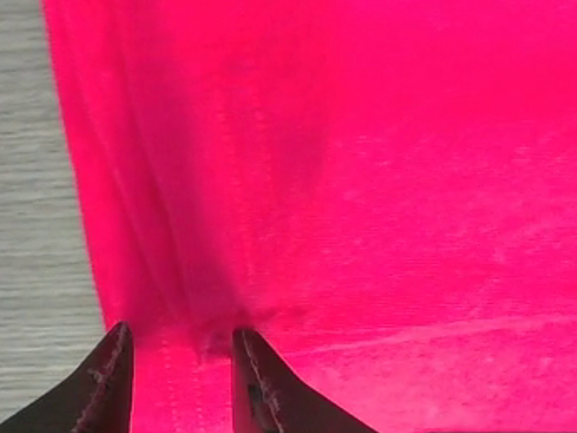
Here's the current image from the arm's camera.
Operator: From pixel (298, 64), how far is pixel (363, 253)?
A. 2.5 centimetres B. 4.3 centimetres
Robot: B.
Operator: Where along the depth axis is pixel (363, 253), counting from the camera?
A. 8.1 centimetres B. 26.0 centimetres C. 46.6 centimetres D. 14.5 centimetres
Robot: D.
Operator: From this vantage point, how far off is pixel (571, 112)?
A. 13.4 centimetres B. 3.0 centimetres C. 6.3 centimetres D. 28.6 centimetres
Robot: A.
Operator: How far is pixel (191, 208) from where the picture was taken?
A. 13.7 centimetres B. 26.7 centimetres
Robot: A.
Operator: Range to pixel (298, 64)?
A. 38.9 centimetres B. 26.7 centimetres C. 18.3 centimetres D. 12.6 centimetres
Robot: D.
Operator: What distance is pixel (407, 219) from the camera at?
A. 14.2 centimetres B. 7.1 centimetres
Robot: A.
